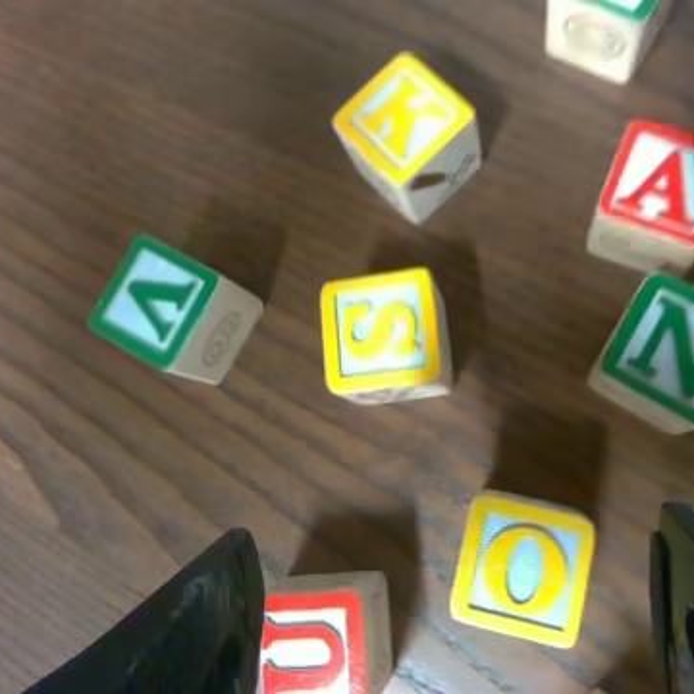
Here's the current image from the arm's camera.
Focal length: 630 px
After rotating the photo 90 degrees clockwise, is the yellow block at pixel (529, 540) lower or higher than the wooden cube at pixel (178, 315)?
lower

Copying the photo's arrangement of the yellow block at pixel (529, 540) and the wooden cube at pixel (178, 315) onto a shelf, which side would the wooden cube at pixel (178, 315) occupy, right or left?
left

